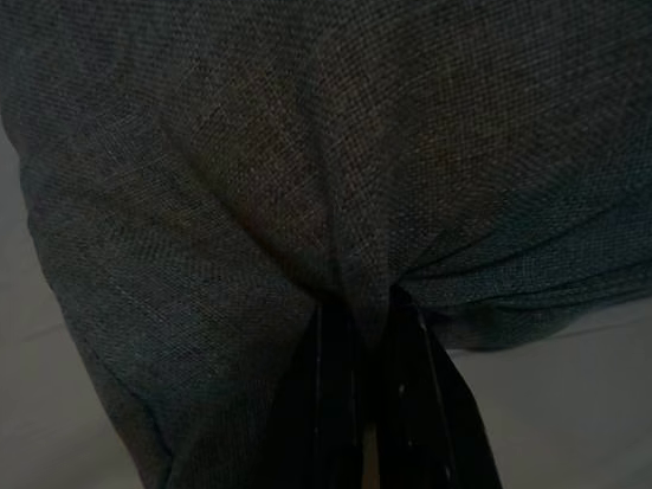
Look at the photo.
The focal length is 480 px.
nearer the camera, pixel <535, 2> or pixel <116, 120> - pixel <535, 2>
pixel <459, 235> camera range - 8.5 centimeters
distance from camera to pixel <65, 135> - 9.6 centimeters
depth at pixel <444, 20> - 6.5 centimeters
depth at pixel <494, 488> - 6.0 centimeters
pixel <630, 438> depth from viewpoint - 9.9 centimeters
